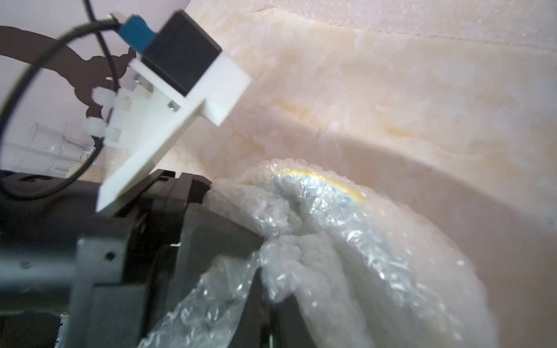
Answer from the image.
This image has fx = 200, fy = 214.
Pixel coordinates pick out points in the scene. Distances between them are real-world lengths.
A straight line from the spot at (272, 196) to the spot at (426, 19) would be 188 mm long.
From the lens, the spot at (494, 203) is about 111 mm away.
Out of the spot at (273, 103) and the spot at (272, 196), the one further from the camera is the spot at (273, 103).
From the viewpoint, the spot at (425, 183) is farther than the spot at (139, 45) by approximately 43 mm.
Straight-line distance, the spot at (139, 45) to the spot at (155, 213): 71 mm.
